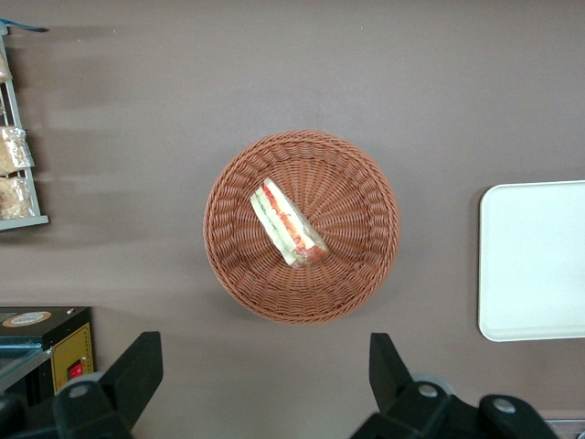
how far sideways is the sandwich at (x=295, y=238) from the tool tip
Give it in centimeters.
1.5 cm to the right
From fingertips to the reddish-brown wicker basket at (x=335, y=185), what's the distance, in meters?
0.421 m
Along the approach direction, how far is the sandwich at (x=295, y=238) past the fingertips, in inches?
12.0 in
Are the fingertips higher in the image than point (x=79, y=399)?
yes
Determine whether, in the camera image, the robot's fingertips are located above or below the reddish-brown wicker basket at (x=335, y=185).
below
